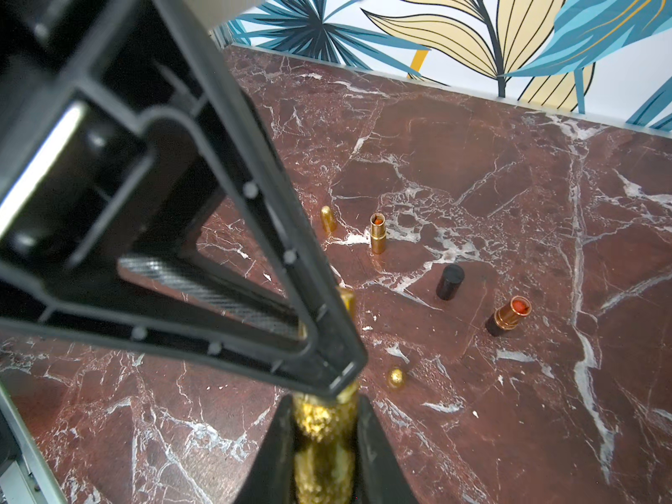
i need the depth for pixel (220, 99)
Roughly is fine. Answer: 47 millimetres
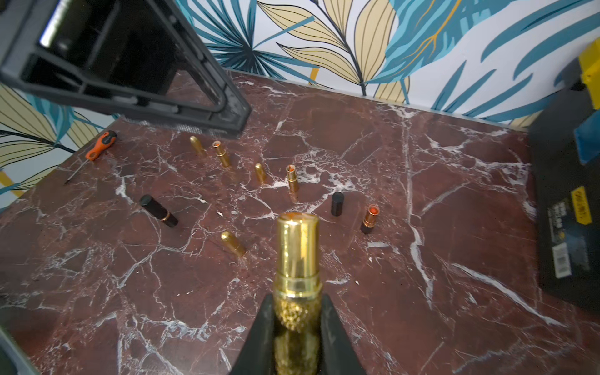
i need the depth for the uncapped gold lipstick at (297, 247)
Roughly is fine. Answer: 75 millimetres
